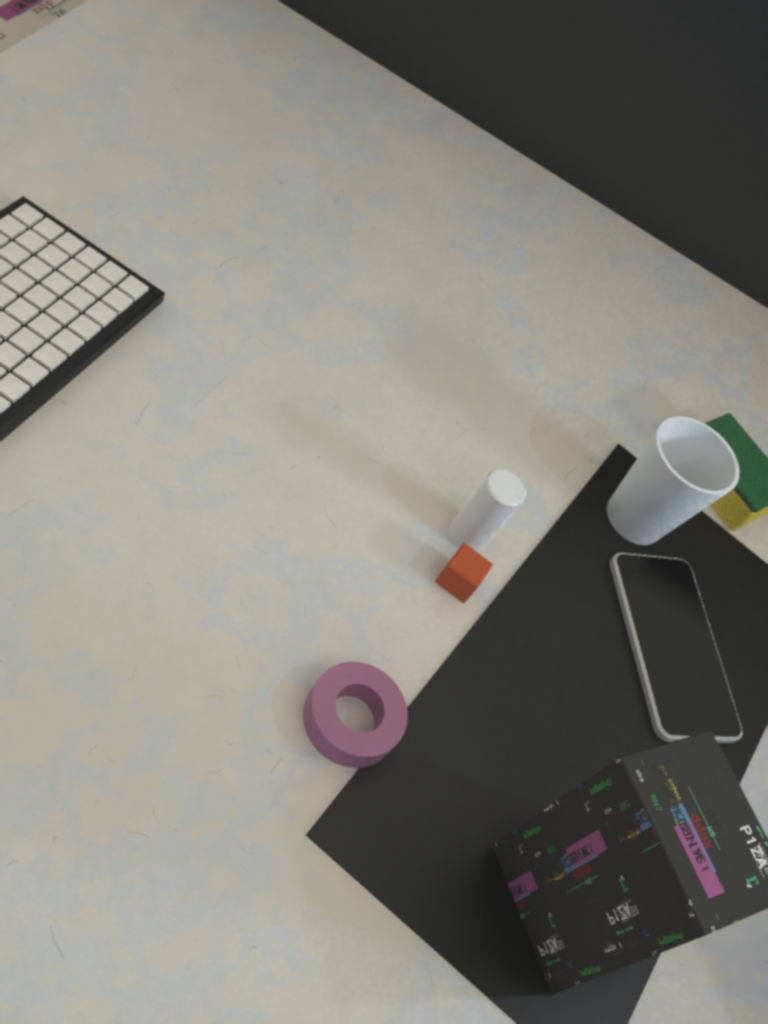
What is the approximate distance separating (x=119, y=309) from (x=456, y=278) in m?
0.319

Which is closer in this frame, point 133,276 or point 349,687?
point 349,687

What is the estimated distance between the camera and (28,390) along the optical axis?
0.693 metres

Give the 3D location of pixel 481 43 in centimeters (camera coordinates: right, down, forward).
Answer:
(9.5, -45.6, 102.3)

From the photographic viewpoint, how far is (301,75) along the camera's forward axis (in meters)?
1.021

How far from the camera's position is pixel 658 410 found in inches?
36.83

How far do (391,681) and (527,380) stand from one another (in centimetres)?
34.1

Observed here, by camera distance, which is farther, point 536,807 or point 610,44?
point 610,44

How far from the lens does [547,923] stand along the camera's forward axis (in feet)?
1.980

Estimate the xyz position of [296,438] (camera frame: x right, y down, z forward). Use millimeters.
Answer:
(-64, -54, 770)

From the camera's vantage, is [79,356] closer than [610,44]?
Yes

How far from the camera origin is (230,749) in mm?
622

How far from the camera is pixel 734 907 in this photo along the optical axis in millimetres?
505

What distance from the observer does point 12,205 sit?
77.6cm

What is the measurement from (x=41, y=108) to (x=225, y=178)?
0.157 metres

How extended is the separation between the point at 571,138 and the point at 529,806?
0.684m

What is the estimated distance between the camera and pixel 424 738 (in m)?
0.670
